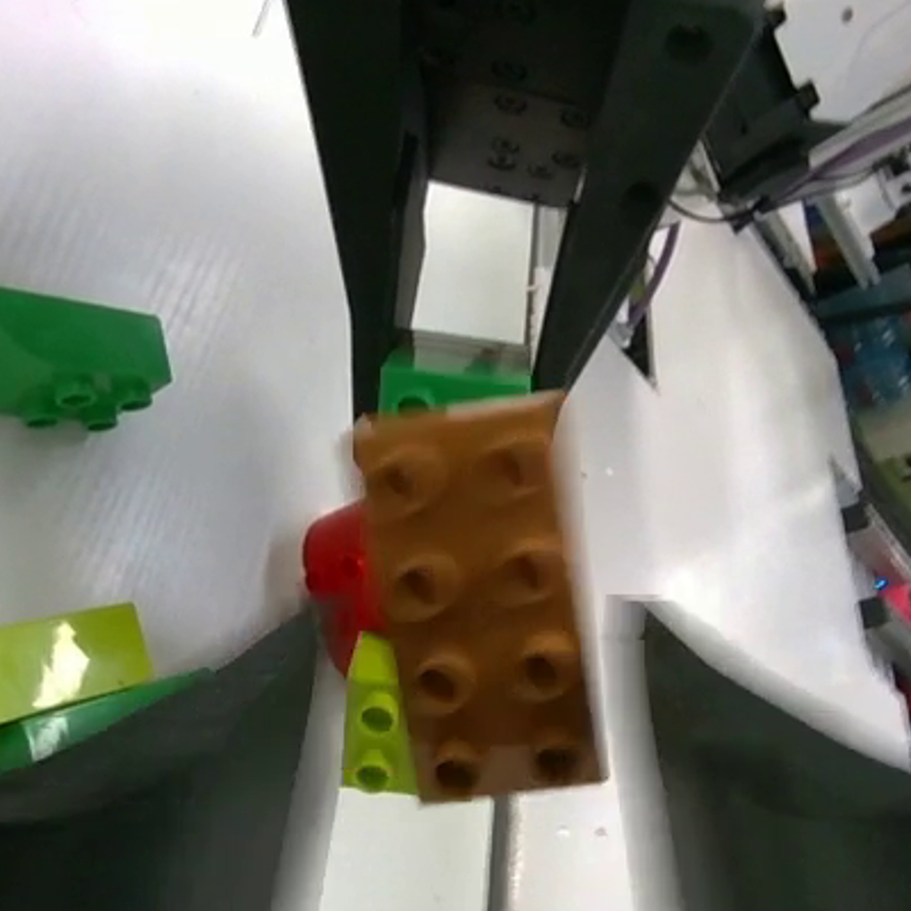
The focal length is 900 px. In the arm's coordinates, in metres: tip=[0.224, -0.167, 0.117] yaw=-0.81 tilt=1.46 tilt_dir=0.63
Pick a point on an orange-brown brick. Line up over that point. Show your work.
Orange-brown brick: at (465, 536)
Going straight down, the gripper lands at: (99, 757)
Error right in the picture ≈ -0.019 m (as if seen from straight overhead; perspective puts the point's pixel right of the landing spot)
Error up in the picture ≈ 0.003 m
Picture right, in the arm's axes = (cos(yaw), sin(yaw)) = (cos(-0.81), sin(-0.81)) = (0.689, -0.724)
Picture up, in the arm's axes = (-sin(yaw), cos(yaw)) = (0.724, 0.689)
Move = error right × picture right + error up × picture up = -0.019 × (0.689, -0.724) + 0.003 × (0.724, 0.689) = (-0.011, 0.016) m
Goal = tip + move = (0.224, -0.167) + (-0.011, 0.016) = (0.213, -0.151) m
Distance to move = √((-0.011)² + 0.016²) = 0.019 m
Already lined up (within 0.02 m)? 0.019 < 0.02, so yes
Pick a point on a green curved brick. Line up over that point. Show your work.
Green curved brick: at (39, 358)
Going straight down, the gripper lands at: (99, 757)
Error right in the picture ≈ -0.051 m
Error up in the picture ≈ 0.076 m
Picture right, in the arm's axes = (cos(yaw), sin(yaw)) = (cos(-0.81), sin(-0.81)) = (0.689, -0.724)
Picture up, in the arm's axes = (-sin(yaw), cos(yaw)) = (0.724, 0.689)
Move = error right × picture right + error up × picture up = -0.051 × (0.689, -0.724) + 0.076 × (0.724, 0.689) = (0.020, 0.089) m
Goal = tip + move = (0.224, -0.167) + (0.020, 0.089) = (0.244, -0.078) m
Distance to move = √(0.020² + 0.089²) = 0.091 m
Already lined up (within 0.02 m)? 0.091 ≥ 0.02, so no
